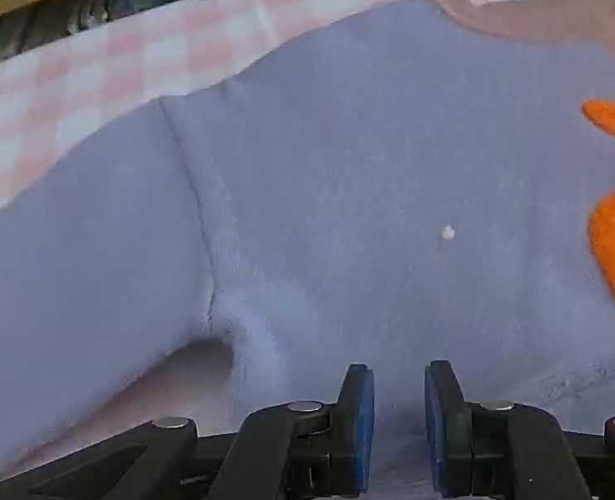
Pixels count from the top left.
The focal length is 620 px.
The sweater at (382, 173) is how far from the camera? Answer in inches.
It's about 9.4 inches away.
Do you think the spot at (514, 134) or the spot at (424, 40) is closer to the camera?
The spot at (514, 134) is in front.
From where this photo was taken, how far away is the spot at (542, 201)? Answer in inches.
Around 8.6 inches.
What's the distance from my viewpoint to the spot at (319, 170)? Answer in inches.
The spot at (319, 170) sits about 9.7 inches away.
